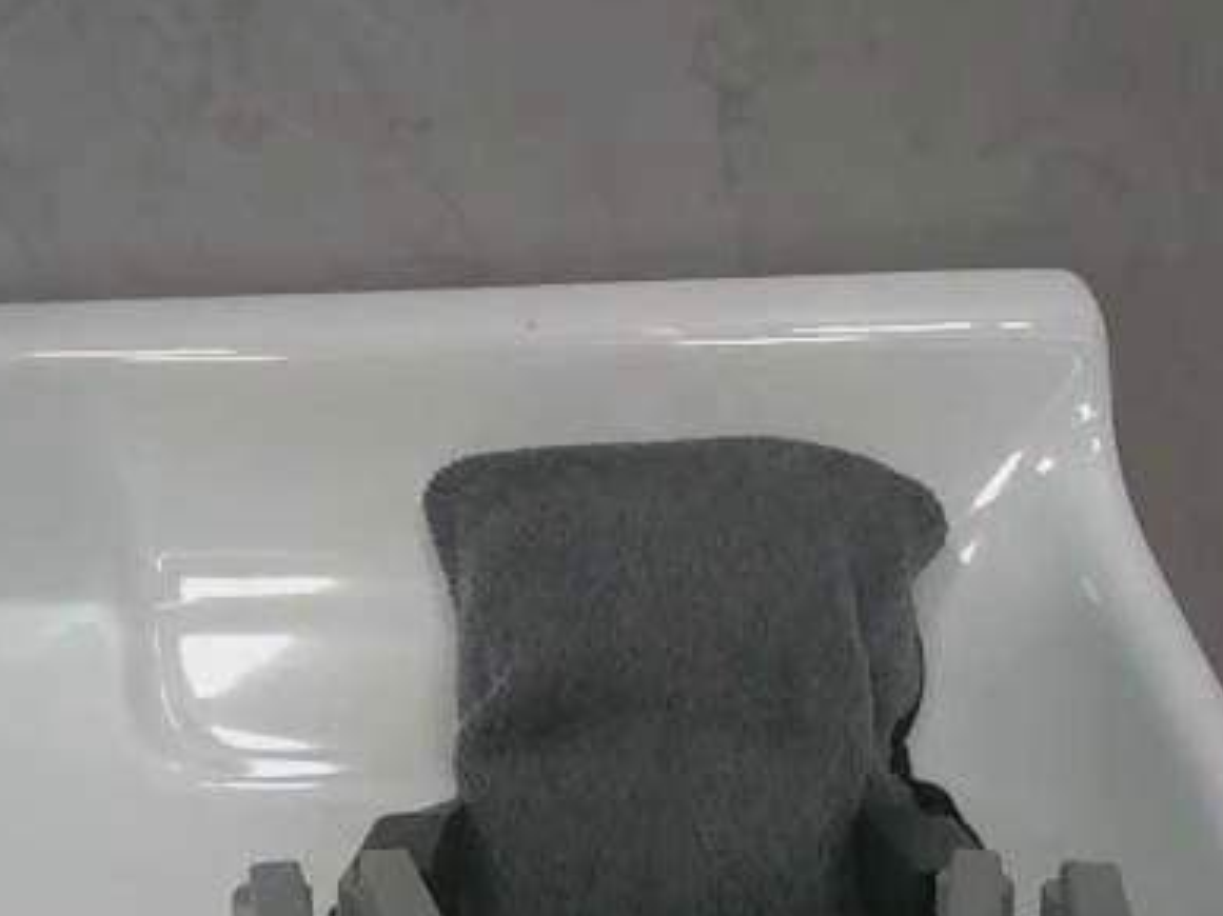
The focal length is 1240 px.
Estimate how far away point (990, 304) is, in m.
0.257
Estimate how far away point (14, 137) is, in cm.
24.8
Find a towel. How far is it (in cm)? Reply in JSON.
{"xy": [684, 611], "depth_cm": 20.3}
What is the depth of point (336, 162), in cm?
25.5
